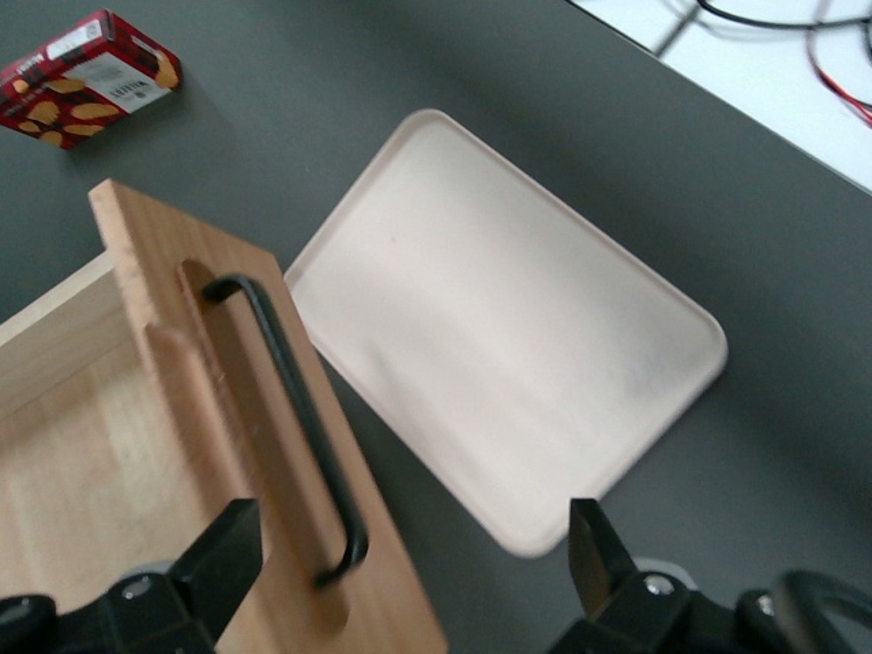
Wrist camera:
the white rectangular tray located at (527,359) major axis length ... 15.4 inches
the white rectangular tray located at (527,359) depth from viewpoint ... 19.4 inches
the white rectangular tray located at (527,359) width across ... 10.8 inches
